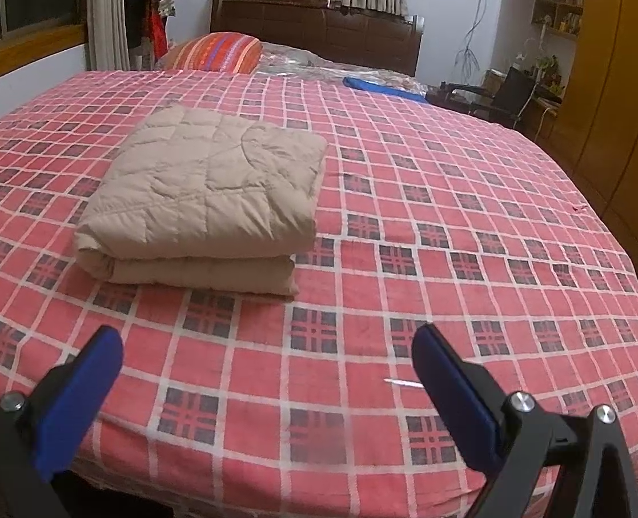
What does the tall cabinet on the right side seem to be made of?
Brown wood
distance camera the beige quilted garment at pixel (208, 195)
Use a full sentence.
From the viewpoint of this photo, the beige quilted garment at pixel (208, 195) is 255 mm away.
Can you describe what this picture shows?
An open gripper with blue pads is in front of a bed with a red checked cover and a folded beige quilted item on it, with a striped pillow, a dark headboard and a wooden cabinet beyond.
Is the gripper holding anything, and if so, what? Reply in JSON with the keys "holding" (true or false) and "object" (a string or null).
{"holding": false, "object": null}
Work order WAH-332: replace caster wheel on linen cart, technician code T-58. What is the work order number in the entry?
The work order number is WAH-332.
